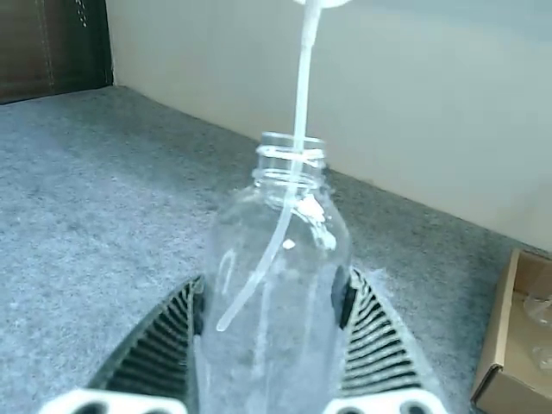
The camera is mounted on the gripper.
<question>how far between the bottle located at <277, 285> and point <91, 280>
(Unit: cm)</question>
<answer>Estimated: 24.4 centimetres.</answer>
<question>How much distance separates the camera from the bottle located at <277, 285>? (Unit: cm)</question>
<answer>About 11.6 centimetres.</answer>
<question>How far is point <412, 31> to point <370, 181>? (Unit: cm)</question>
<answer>Estimated: 18.6 centimetres.</answer>
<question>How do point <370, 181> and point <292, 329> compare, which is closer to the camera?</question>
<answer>Pretty sure it's point <292, 329>.</answer>
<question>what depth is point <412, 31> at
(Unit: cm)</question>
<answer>The camera is 42.1 centimetres from point <412, 31>.</answer>
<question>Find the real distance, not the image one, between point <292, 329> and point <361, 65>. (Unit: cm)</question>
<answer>I get 41.5 centimetres.</answer>
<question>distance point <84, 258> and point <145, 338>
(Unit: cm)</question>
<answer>About 26.9 centimetres, straight-line.</answer>
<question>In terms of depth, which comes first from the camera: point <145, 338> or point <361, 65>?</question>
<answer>point <145, 338></answer>
